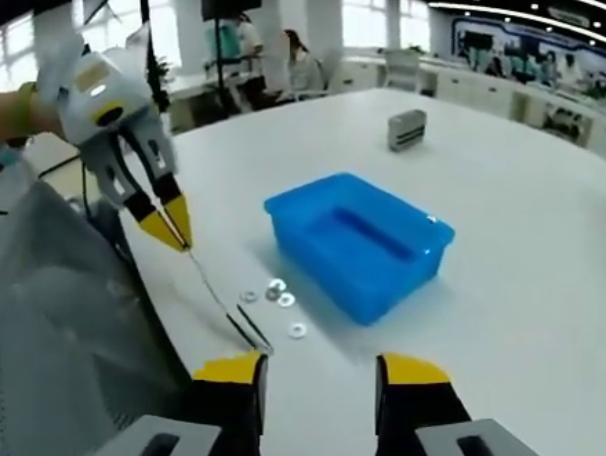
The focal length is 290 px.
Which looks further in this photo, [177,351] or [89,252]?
[89,252]

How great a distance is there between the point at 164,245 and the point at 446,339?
0.33 meters

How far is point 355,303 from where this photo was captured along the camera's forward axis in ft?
0.74

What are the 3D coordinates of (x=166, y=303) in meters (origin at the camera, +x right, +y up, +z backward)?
(-0.139, -0.077, -0.267)

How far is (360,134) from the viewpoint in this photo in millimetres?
639

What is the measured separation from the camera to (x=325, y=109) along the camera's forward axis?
86.3 centimetres

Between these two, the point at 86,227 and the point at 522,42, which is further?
the point at 522,42

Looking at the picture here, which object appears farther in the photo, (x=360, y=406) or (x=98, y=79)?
(x=360, y=406)

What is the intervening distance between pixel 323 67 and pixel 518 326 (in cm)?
240.0

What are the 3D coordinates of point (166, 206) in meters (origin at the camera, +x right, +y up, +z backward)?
(-0.116, 0.017, -0.227)

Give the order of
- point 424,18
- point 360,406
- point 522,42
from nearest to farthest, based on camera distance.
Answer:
1. point 360,406
2. point 522,42
3. point 424,18

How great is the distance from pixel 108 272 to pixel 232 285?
14.4 centimetres

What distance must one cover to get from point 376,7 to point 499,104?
14.137 feet

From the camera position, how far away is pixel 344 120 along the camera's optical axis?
2.439 ft

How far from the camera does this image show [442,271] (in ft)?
0.91

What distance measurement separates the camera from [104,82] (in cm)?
14.2

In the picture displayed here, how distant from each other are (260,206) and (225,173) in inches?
5.72

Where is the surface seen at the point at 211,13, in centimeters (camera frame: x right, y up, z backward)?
(-63.8, 142.7, -149.7)

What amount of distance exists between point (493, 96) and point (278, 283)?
8.622 ft

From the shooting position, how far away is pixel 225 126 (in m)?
0.78

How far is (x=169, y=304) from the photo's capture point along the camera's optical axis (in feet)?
0.87

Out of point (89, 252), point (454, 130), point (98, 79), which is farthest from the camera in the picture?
point (454, 130)

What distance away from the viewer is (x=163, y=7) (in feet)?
9.66
